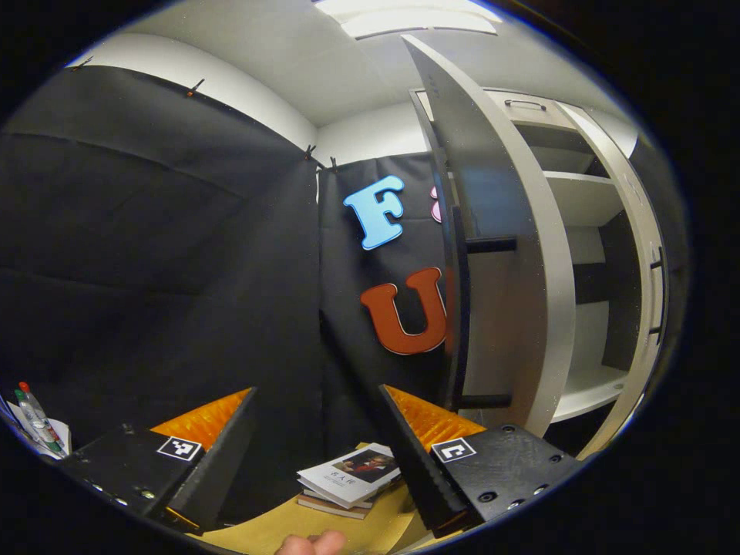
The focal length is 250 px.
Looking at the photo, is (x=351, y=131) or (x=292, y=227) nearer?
(x=292, y=227)

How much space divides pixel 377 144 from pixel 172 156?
160.6cm

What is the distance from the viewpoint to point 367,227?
1.101 m

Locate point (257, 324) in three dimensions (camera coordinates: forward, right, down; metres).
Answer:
(0.700, -0.341, 0.164)

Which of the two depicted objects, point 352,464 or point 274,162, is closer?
point 352,464

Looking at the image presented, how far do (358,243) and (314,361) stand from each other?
60.6 centimetres

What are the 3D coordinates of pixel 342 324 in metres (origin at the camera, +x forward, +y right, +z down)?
(1.036, -0.113, 0.228)

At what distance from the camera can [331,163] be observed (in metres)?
1.267

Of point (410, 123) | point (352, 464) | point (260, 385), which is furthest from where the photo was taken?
point (410, 123)

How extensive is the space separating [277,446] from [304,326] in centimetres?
55.0

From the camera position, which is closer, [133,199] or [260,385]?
[133,199]

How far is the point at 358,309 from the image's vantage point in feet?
3.433

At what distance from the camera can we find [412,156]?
43.35 inches

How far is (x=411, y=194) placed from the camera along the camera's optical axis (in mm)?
1067

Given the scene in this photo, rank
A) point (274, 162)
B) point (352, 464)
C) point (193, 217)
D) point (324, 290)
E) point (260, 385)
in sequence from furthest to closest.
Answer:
1. point (324, 290)
2. point (274, 162)
3. point (260, 385)
4. point (193, 217)
5. point (352, 464)

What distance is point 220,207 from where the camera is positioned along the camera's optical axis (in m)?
0.594

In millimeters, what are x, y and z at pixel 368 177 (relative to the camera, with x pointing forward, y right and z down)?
(1147, 10, -558)

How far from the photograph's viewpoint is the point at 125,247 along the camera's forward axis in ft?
1.097

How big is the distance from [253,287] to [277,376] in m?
0.357

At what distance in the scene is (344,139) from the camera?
70.10 inches

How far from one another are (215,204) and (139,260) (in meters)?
0.288

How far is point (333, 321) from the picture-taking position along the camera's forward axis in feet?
3.420

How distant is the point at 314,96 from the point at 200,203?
1768 millimetres
